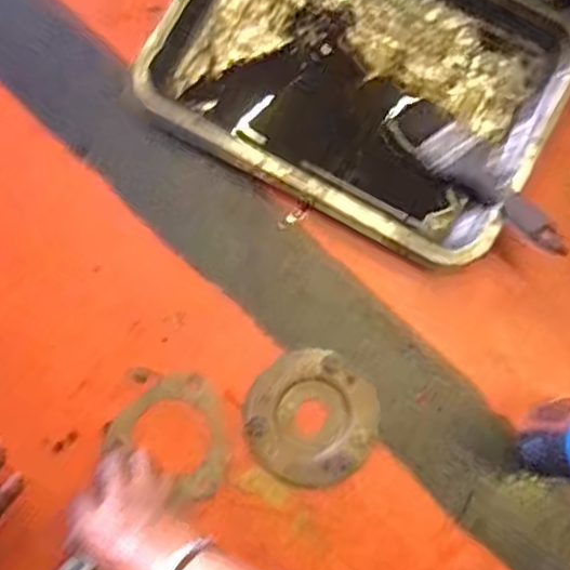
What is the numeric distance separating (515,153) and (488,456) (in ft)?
0.862

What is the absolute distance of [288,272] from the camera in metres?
0.619

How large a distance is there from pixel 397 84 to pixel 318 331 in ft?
0.788

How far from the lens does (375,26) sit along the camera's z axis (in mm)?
634

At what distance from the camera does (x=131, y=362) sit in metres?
0.607

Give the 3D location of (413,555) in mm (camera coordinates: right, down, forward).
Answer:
(104, 216, 576)

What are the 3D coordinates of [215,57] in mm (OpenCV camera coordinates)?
(-66, -218, 645)

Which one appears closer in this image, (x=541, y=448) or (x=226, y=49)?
(x=541, y=448)

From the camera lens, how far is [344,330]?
0.615 meters

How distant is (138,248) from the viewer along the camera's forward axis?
2.058 feet

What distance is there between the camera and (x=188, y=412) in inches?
23.49

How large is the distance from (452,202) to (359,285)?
0.114 metres

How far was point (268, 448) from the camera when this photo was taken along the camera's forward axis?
23.10 inches

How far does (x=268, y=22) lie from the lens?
2.141ft

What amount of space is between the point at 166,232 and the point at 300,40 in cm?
22.7

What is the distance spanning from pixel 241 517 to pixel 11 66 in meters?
0.451

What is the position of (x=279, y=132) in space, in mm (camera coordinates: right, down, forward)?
(-5, -141, 625)

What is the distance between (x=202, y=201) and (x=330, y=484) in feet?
0.882

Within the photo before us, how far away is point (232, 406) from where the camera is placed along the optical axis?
1.955 feet
